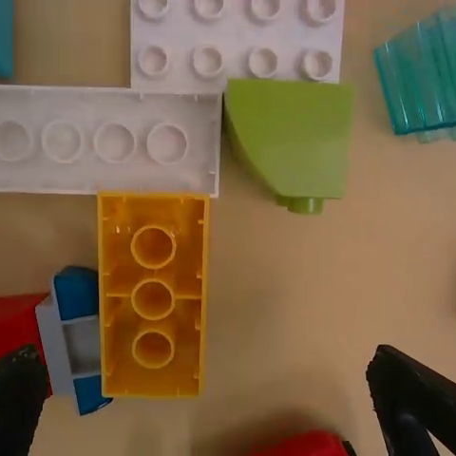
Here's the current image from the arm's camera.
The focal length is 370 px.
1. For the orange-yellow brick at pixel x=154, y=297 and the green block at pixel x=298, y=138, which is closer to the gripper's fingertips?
The orange-yellow brick.
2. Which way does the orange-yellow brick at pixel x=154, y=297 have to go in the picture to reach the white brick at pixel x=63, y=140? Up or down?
Up.
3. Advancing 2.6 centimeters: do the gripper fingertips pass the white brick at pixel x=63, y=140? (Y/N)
N.
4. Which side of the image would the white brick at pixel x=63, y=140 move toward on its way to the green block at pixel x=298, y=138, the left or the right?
Right.
